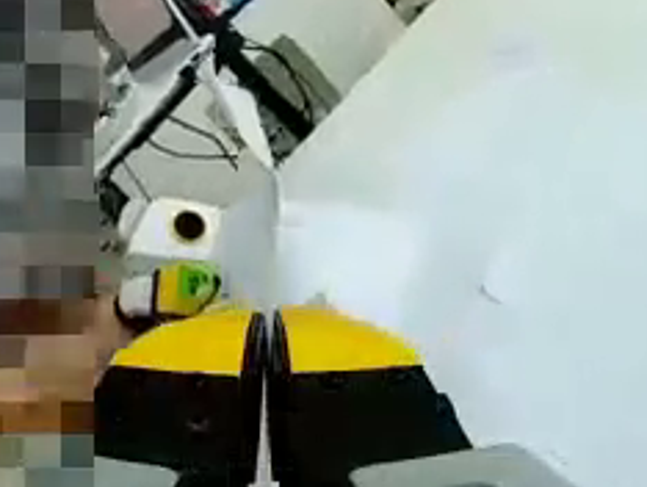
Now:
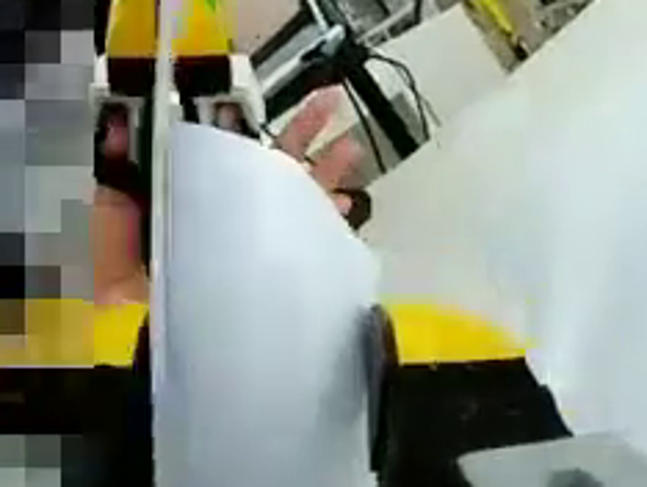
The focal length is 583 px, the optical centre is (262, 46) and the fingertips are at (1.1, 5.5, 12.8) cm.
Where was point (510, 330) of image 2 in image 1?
[404, 338]
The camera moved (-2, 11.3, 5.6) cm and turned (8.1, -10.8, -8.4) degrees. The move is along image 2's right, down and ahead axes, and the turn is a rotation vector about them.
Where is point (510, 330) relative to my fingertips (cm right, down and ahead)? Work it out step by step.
Same point in image 1: (404, 338)
Lens distortion: too large to triangulate
Depth by eye ≈ 18.4 cm
Right of the camera ≈ 9.2 cm
Down from the camera ≈ 10.6 cm
From the fingertips = (right, down, depth) − fingertips = (9.2, 10.6, 18.4) − (1.1, 5.5, 12.8) = (8.1, 5.1, 5.6) cm
Between the fingers? no
